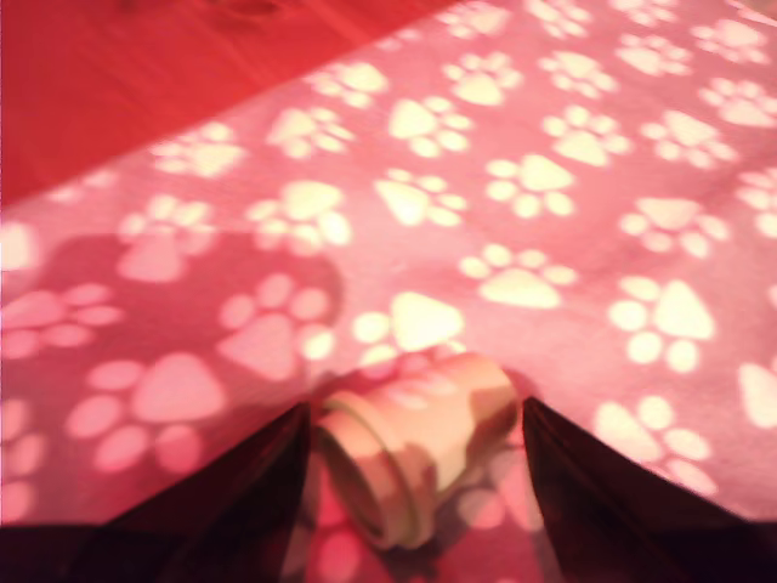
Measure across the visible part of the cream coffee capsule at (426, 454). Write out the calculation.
Real size ≈ 4.3 cm
Opposite edges: (334, 483), (514, 427)
Apparent size = √((514 - 334)² + (483 - 427)²) = 189 px
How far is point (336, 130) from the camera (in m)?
0.209
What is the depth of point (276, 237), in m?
0.179
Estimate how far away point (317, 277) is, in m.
0.171
